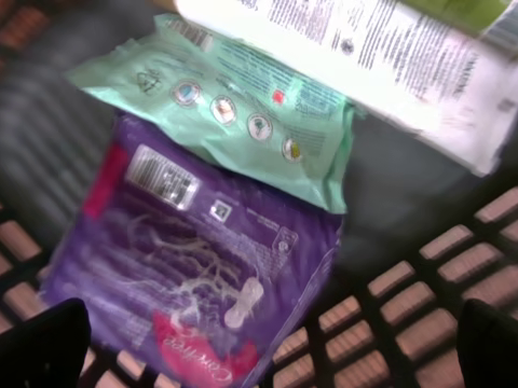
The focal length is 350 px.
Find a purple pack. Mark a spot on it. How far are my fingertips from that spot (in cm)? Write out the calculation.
Where the fingertips would meet: pixel (263, 319), depth: about 9.5 cm
Purple pack: pixel (194, 253), depth: about 17.4 cm
Ahead = object depth - fingertip depth = 17.4 - 9.5 = 7.9 cm
Right of the fingertips: about -3.5 cm
Down from the fingertips: about -0.5 cm
Total distance = sqrt(ahead^2 + right^2 + down^2) = sqrt(7.9^2 + (-3.5)^2 + (-0.5)^2) = 8.7 cm
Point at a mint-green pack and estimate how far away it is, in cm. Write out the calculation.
Location: (247, 112)
Opposite edges: (200, 156), (249, 48)
Size in the image = sqrt((249 - 200)^2 + (156 - 48)^2) = 119 px
Real size: about 5.9 cm
Distance from the camera = focal length * real size / size in the image = 350 * 5.9 / 119 = 17.4 cm
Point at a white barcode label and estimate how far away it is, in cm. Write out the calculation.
Location: (153, 172)
Opposite edges: (131, 160), (193, 195)
Size in the image = sqrt((193 - 131)^2 + (195 - 160)^2) = 71 px
Real size: about 3.4 cm
Distance from the camera = focal length * real size / size in the image = 350 * 3.4 / 71 = 16.8 cm
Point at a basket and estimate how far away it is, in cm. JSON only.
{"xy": [496, 238], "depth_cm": 17.7}
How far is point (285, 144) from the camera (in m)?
0.163
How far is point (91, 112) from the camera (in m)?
0.209
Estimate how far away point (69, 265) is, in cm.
17.9
